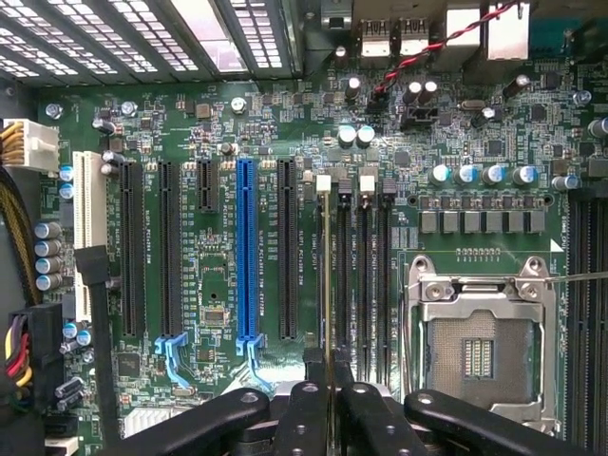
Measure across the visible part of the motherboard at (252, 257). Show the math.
True span: about 26.4 cm
Endpoints: (60, 265), (571, 246)
Span in the image = sqrt((571 - 60)^2 + (265 - 246)^2) = 511 px
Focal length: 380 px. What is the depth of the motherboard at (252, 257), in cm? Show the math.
Depth = focal length * true span / span in the image = 380 * 26.4 / 511 = 19.6 cm
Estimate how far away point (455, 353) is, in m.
0.18
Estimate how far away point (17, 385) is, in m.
0.15
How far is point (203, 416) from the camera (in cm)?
8.7
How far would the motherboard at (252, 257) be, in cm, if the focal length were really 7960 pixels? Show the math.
Depth = focal length * true span / span in the image = 7960 * 26.4 / 511 = 411.2 cm
